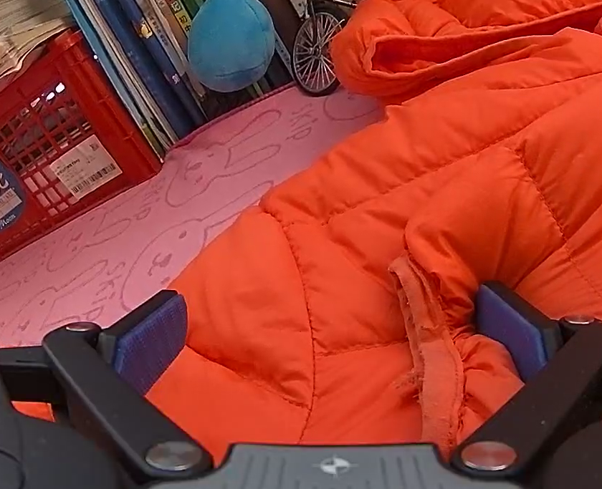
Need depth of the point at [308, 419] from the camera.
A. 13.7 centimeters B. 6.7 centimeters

A

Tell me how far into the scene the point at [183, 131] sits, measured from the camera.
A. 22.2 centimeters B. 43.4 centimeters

B

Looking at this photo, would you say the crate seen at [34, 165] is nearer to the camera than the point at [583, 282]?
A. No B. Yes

A

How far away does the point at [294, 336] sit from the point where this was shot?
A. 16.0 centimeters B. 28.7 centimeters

A

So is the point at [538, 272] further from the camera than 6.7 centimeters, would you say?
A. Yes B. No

A

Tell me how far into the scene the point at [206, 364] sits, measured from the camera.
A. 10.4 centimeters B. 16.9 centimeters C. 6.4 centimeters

B

